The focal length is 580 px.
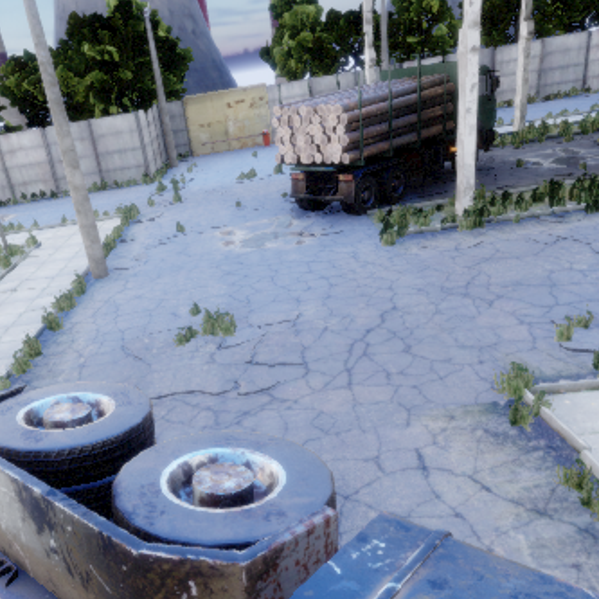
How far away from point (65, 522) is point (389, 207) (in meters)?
18.0

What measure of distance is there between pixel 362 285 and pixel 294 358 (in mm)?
3879

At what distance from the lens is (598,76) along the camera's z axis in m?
43.6

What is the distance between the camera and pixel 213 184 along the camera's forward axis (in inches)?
1172

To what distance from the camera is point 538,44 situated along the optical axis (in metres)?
42.2

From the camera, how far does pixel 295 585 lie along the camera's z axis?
2.66 metres

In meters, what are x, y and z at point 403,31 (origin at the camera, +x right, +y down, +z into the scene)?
(6.79, -18.17, 43.63)

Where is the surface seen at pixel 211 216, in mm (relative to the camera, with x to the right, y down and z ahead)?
(-3545, -3119, 22660)

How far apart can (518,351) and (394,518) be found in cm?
816

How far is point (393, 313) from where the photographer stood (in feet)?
39.3

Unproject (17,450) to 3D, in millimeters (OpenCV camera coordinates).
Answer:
(-1840, 982, 3451)

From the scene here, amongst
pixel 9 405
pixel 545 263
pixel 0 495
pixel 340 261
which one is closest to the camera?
pixel 0 495

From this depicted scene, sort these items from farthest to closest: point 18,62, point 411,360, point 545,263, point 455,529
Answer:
point 18,62
point 545,263
point 411,360
point 455,529

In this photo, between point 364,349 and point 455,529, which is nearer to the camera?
point 455,529

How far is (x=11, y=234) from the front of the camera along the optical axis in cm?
2449

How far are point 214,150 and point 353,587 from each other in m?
42.4

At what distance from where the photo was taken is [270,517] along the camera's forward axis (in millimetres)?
2810

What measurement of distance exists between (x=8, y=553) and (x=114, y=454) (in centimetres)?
91

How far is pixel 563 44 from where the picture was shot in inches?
1679

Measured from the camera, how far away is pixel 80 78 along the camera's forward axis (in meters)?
35.6

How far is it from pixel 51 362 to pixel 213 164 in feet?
89.0

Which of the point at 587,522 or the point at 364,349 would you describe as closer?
the point at 587,522

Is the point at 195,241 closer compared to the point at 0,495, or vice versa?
the point at 0,495
